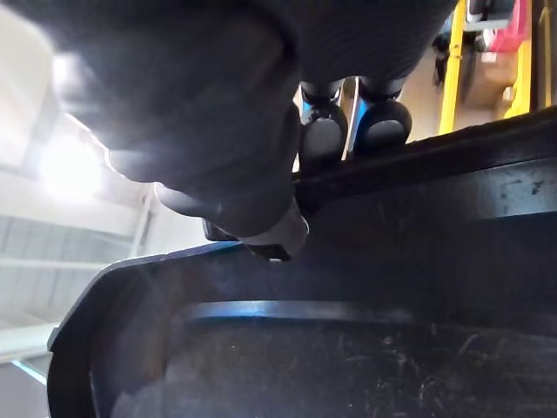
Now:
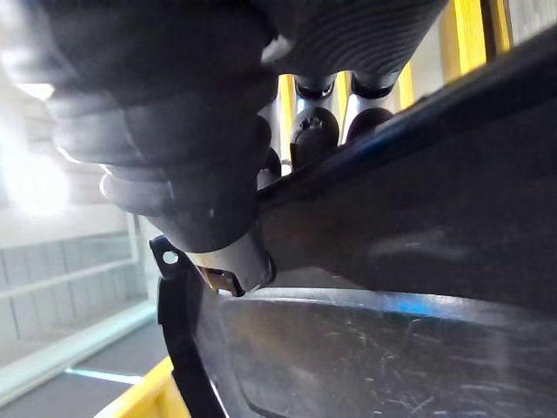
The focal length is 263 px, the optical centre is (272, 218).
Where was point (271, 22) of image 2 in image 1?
on the gripper
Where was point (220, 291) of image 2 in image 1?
on the gripper
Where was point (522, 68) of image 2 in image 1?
on the gripper
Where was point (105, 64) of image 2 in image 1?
on the gripper
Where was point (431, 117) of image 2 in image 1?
on the gripper
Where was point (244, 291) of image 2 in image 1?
on the gripper
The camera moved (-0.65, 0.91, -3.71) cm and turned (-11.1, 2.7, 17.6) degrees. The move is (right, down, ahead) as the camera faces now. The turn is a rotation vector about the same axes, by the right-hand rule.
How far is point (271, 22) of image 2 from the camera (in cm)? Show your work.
Same point in image 1: it moves with the camera, so can't triangulate
Estimated depth ≈ 5.0 cm
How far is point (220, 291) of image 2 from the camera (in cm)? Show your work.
Same point in image 1: it moves with the camera, so can't triangulate
Estimated depth ≈ 10.0 cm
